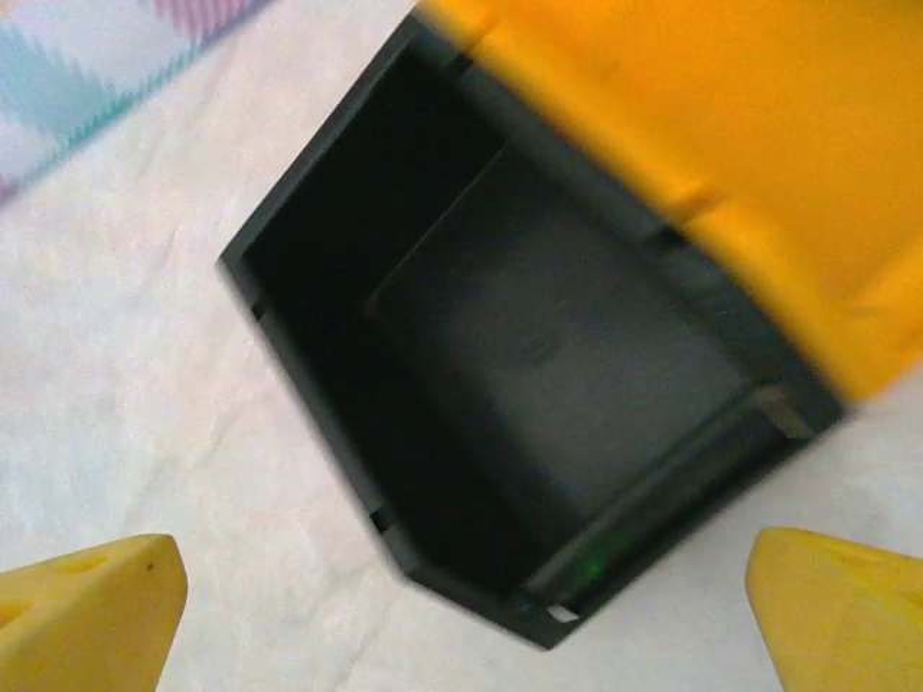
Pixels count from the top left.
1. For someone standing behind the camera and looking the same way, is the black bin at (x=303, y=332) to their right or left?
Left
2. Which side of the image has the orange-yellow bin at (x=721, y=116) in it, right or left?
Right
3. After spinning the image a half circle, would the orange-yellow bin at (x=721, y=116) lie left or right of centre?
Left
